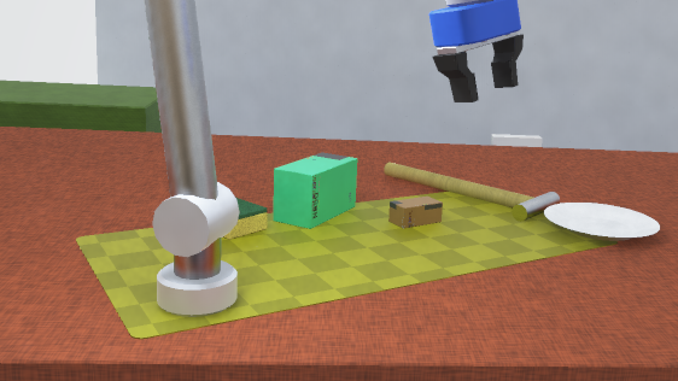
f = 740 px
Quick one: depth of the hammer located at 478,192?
About 120.8 centimetres
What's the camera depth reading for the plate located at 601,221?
About 111.6 centimetres
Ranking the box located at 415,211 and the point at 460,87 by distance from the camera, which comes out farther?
The box located at 415,211
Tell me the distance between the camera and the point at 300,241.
About 100.0 centimetres
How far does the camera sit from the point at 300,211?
About 105.1 centimetres
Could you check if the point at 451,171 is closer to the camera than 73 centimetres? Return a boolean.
False
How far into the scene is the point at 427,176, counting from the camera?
About 127.7 centimetres
